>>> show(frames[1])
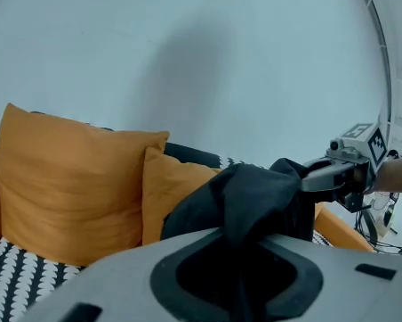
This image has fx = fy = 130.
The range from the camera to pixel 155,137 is 13 inches.
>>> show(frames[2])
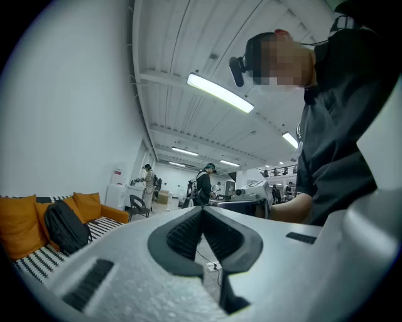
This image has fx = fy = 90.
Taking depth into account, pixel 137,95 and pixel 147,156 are 123 inches apart.
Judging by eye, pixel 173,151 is 176 inches from the camera.
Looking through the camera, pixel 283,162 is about 146 inches away.
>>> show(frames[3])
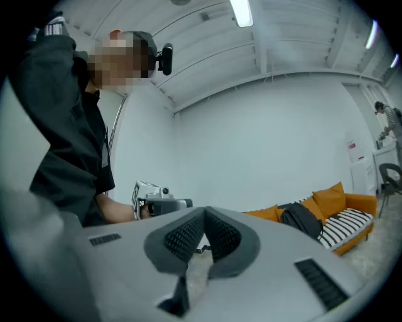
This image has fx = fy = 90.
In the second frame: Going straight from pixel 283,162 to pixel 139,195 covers 237 inches.
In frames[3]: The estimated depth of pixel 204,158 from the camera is 59 inches.
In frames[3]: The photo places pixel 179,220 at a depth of 3 inches.
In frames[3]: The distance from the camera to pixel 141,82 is 43 inches.
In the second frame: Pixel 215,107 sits 77 inches from the camera.
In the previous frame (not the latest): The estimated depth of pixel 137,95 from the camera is 65 inches.
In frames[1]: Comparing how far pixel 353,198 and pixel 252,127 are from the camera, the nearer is pixel 353,198.
